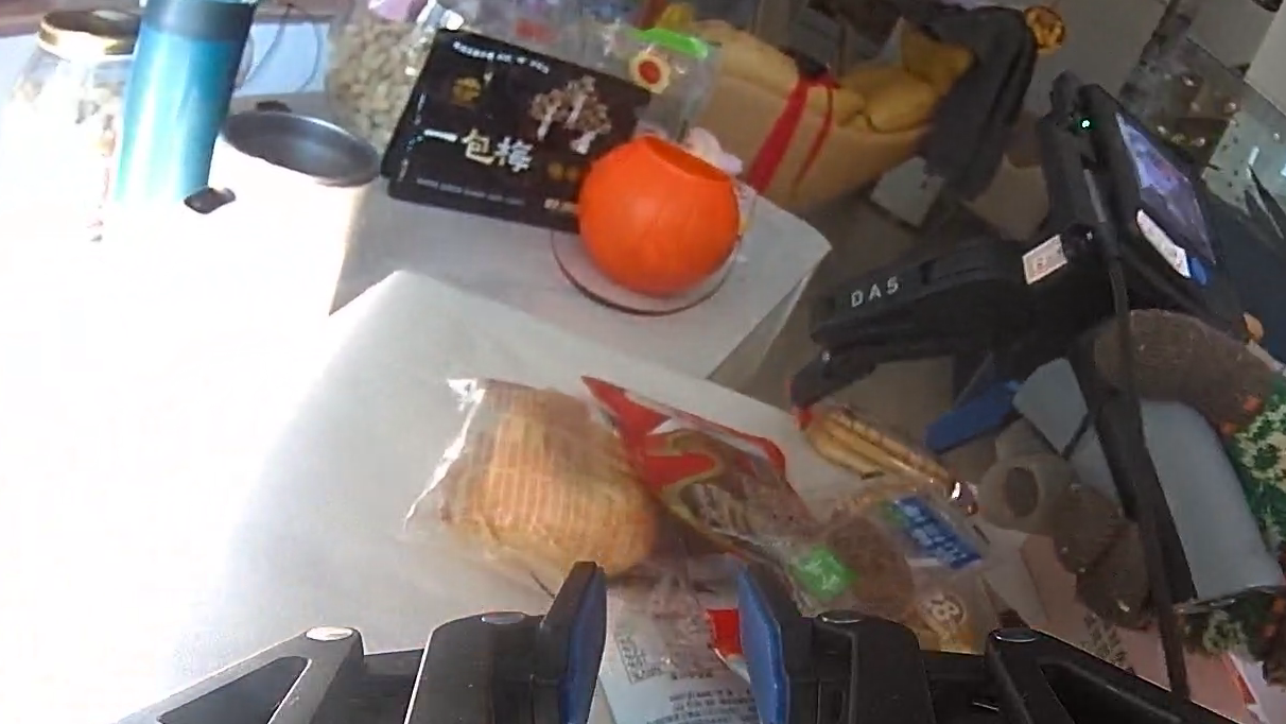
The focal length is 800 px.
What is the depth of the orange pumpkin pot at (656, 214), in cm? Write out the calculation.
True span ≈ 14.8 cm
Edges: (586, 179), (726, 258)
Span in the image = sqrt((726 - 586)^2 + (258 - 179)^2) = 161 px
Distance from the camera = focal length * true span / span in the image = 800 * 14.8 / 161 = 73.5 cm
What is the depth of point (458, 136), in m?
0.688
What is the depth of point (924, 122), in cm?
187.7
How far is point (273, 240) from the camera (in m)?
0.337
